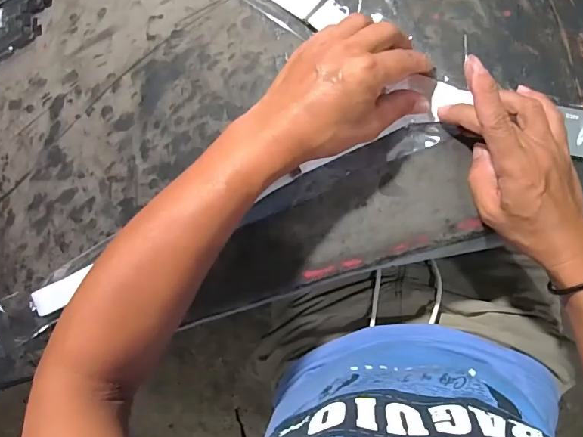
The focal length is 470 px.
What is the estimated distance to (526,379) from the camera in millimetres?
412

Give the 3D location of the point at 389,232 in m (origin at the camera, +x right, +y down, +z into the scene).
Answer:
(0.079, 0.010, 0.370)

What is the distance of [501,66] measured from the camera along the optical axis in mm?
343

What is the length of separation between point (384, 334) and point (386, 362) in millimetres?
67

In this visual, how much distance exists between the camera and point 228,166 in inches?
12.03

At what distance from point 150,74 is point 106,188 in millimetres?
117

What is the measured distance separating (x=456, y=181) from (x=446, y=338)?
171 millimetres

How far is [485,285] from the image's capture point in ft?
1.585

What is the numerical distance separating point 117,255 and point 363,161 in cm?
20.3

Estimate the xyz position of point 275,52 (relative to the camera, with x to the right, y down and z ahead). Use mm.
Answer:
(-17, -146, 388)

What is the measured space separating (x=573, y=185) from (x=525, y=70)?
0.106 metres

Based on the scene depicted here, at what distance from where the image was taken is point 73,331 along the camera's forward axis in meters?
0.272

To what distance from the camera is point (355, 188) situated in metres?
0.377

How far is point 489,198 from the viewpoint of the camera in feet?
1.035

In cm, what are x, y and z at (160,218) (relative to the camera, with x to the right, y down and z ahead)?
(-8.6, -0.2, 29.7)

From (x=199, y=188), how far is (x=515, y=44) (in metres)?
0.277

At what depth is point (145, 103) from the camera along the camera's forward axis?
1.362 ft

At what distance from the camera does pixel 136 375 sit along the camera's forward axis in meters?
0.288
